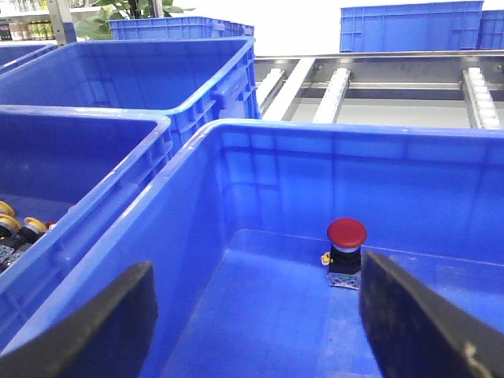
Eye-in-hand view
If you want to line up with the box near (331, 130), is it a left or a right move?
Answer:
Right!
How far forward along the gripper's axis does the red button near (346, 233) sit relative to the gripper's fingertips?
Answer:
Looks like 23.4 cm.
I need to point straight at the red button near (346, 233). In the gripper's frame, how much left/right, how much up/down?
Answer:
Go 9.2 cm to the right and 10.9 cm down.
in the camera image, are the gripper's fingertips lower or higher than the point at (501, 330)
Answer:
The gripper's fingertips are higher in the camera image.
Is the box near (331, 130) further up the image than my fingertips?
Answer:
Yes.
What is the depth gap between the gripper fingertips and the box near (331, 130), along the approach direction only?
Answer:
Close to 27.3 cm.
